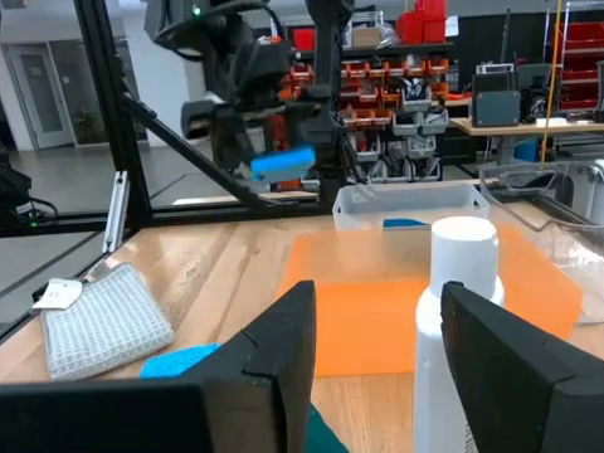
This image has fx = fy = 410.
From the look of it, the spot at (x=576, y=195) is 0.688 m from the camera.
In this photo, of the spot at (x=286, y=123) and the spot at (x=303, y=390), the more distant one is the spot at (x=286, y=123).
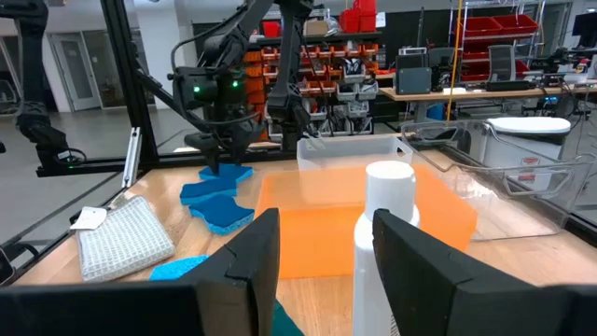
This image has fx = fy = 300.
From the look of it, the spot at (x=83, y=33) is 4.099 m from the camera.
In this photo, of the spot at (x=204, y=191) and the spot at (x=187, y=240), the more distant one is the spot at (x=204, y=191).
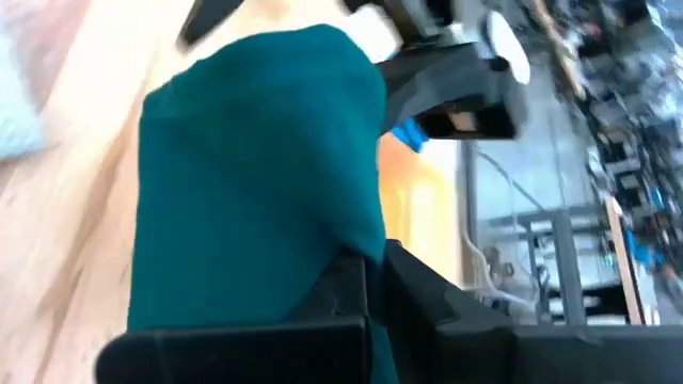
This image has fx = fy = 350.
From the look of it, the spot at (x=36, y=187) is 0.195 m from the camera.
In this photo, of the spot at (x=655, y=127) and the spot at (x=192, y=57), the more distant one is the spot at (x=655, y=127).
